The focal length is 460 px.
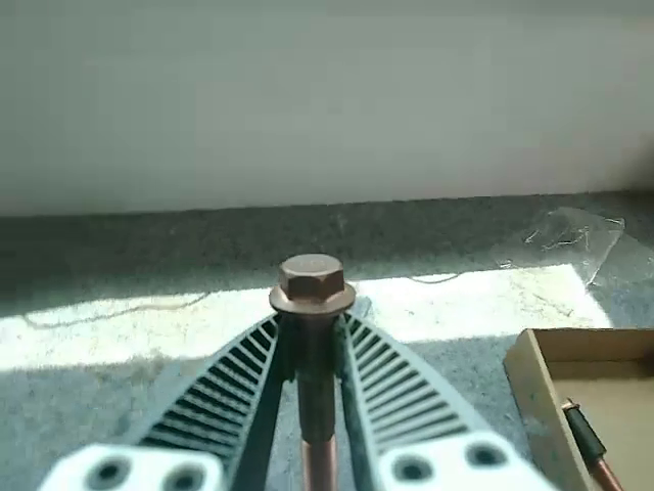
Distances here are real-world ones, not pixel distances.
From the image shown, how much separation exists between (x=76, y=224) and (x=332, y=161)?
10.86 inches

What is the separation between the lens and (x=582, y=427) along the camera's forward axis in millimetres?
340

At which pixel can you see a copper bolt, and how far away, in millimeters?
(315, 381), 119 millimeters

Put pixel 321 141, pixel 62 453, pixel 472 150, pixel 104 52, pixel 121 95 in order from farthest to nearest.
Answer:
pixel 472 150 > pixel 321 141 > pixel 121 95 > pixel 104 52 > pixel 62 453

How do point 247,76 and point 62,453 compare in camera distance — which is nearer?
point 62,453

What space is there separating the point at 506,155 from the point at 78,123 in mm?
436

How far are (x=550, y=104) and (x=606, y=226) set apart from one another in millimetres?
140

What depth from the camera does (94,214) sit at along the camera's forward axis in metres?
0.49

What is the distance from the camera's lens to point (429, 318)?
0.42 metres

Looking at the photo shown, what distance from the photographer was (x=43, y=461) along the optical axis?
31.9 centimetres

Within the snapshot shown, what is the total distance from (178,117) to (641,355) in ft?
1.52

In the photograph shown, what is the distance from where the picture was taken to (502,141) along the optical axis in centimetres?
50.0

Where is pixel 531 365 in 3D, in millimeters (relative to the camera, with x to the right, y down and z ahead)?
(153, 90, 346)

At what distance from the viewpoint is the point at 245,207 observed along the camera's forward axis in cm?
51.4

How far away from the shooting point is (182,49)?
383 millimetres

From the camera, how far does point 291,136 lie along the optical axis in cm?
45.6

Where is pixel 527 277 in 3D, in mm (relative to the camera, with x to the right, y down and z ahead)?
(203, 33, 468)

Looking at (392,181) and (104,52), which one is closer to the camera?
(104,52)
